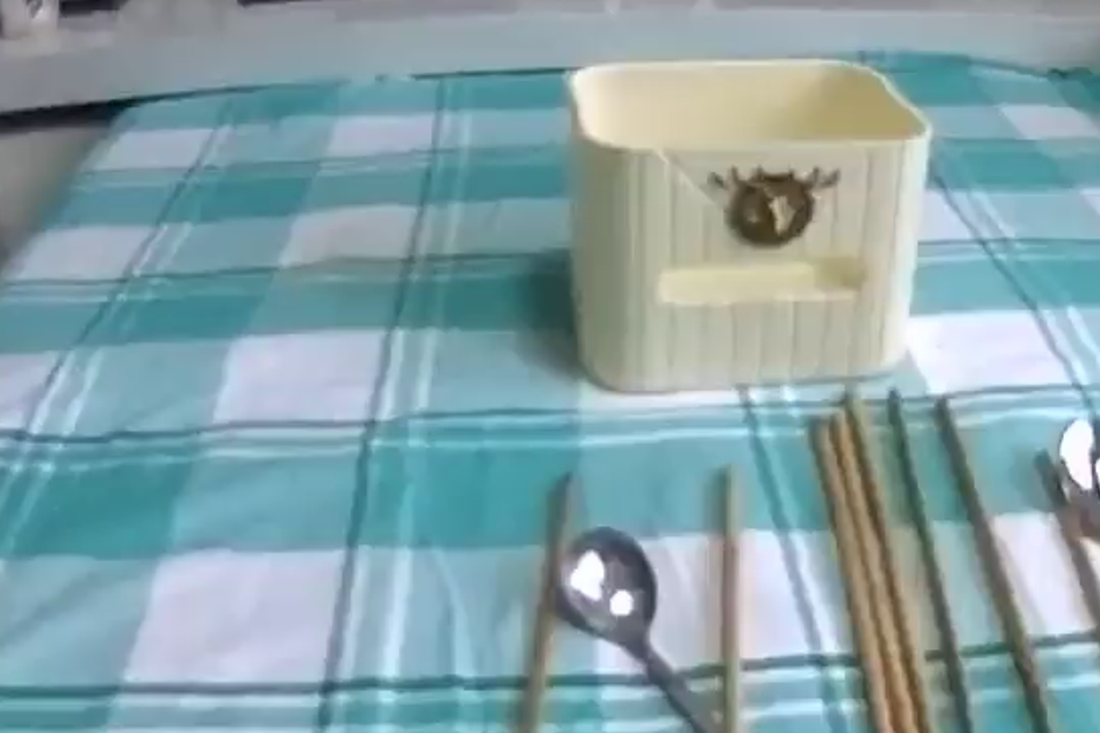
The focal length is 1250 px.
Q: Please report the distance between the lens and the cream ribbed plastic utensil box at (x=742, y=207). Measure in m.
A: 0.547 m
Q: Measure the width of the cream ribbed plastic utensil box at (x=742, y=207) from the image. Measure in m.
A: 0.159 m
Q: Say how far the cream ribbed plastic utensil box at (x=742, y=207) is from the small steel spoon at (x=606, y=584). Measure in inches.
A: 7.2 in
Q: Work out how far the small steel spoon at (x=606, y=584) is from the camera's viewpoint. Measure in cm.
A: 47.0 cm
